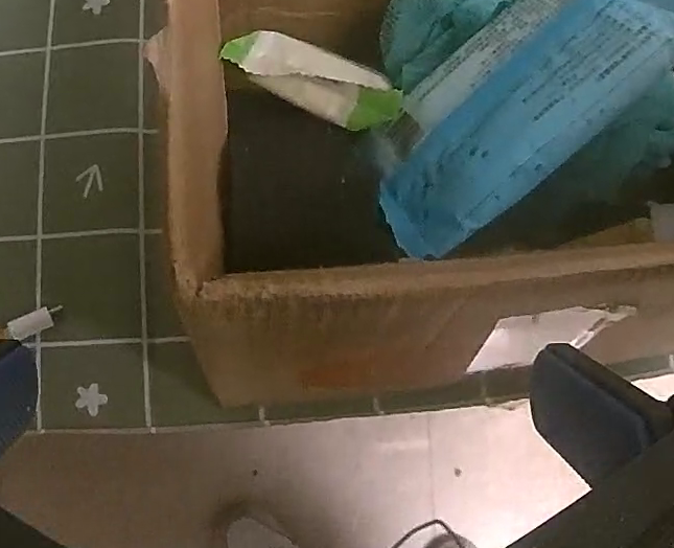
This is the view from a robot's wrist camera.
Estimate the camera's range to pixel (136, 25).
366 mm.

Which has the lower depth value, pixel (204, 397) or pixel (521, 129)?
Pixel (521, 129).

What's the camera-distance offset of pixel (534, 36) beyond pixel (398, 299)?
74 mm.

How far into the scene is pixel (339, 88), counting from the camera?
268 mm.

